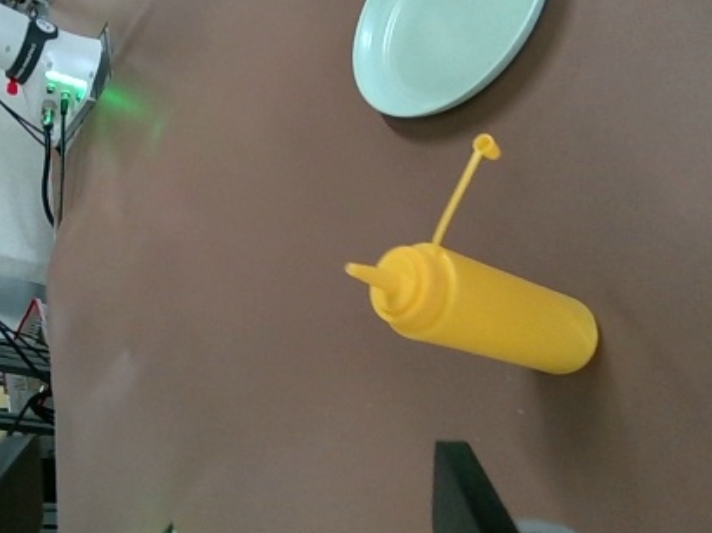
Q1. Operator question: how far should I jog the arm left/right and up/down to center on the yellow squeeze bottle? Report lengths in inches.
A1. right by 3.3; up by 0.1

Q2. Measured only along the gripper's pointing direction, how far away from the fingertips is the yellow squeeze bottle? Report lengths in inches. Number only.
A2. 5.9

